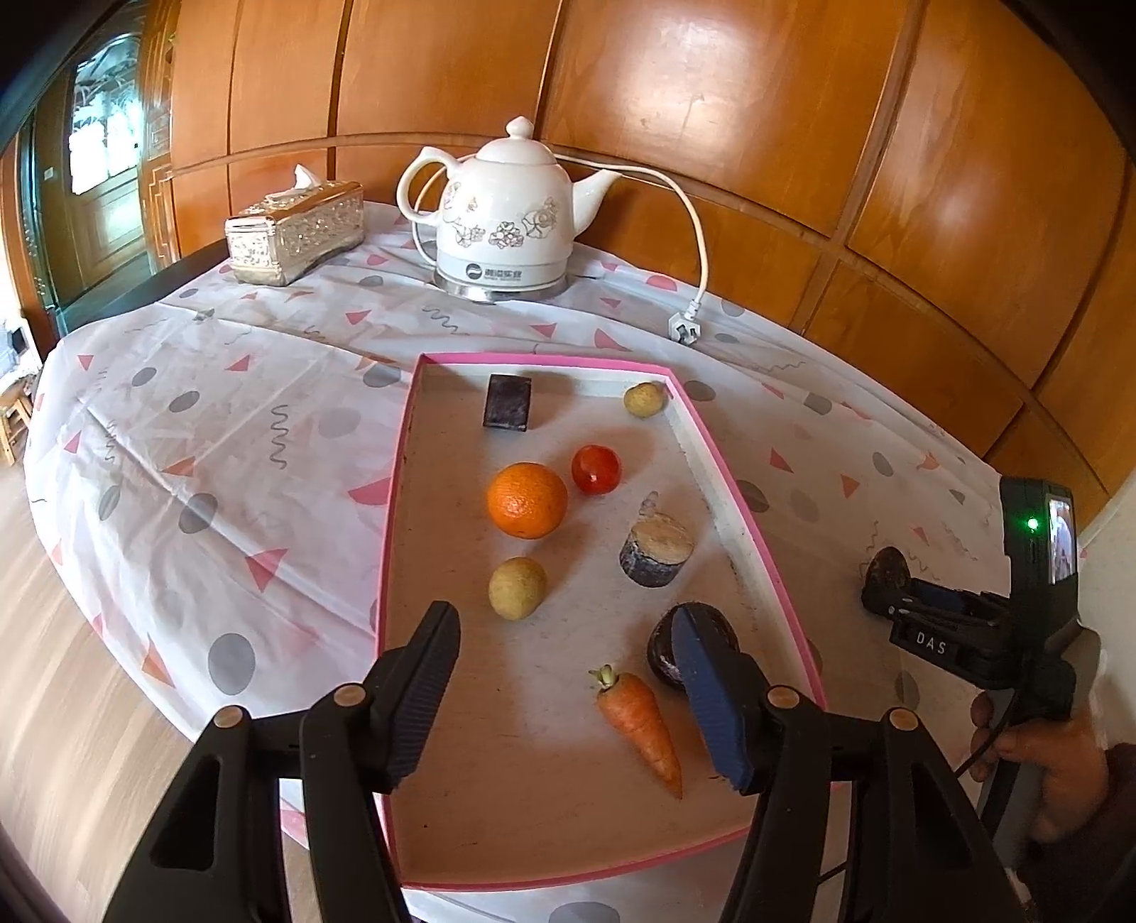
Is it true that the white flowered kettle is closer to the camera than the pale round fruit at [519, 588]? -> No
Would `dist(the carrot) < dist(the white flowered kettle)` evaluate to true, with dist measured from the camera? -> Yes
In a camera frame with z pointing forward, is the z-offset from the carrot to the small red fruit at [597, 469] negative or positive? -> Positive
